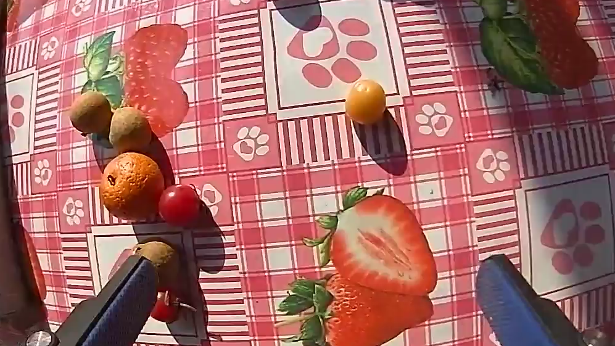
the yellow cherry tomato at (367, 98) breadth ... 0.8 inches
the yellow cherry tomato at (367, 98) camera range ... 7.2 inches
